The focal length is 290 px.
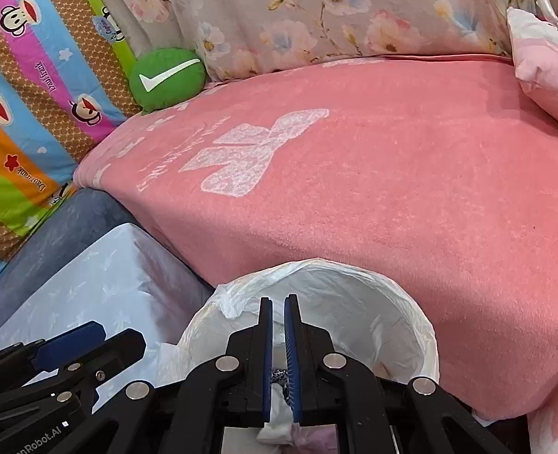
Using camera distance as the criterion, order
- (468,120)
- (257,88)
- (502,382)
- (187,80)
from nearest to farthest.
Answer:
1. (502,382)
2. (468,120)
3. (257,88)
4. (187,80)

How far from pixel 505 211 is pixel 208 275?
51.2cm

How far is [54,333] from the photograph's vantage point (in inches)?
14.67

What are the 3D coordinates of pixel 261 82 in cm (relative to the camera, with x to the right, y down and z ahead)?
(-5.7, -47.0, 85.1)

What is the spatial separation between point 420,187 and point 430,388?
278mm

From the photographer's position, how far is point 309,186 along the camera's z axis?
36.6 centimetres

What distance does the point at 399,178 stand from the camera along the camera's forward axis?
32.0cm

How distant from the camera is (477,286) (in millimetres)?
200

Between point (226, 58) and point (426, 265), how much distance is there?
1.095 metres

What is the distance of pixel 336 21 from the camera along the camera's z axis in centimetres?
67.1

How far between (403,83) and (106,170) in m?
0.847

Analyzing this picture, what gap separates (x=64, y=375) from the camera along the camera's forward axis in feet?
0.272

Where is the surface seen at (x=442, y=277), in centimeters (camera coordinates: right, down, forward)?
(14.4, 4.3, 22.1)

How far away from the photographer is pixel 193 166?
0.517 metres

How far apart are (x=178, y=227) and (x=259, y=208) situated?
0.212m

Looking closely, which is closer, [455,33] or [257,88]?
[455,33]

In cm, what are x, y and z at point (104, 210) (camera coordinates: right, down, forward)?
(-53.5, -5.7, 76.6)

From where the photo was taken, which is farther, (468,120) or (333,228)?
(468,120)

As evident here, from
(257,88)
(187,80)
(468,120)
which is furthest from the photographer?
(187,80)

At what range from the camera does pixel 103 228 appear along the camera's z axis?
763 mm

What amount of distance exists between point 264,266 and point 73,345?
0.272 meters

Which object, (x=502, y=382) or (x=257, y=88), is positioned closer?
(x=502, y=382)

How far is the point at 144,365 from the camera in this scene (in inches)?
11.17
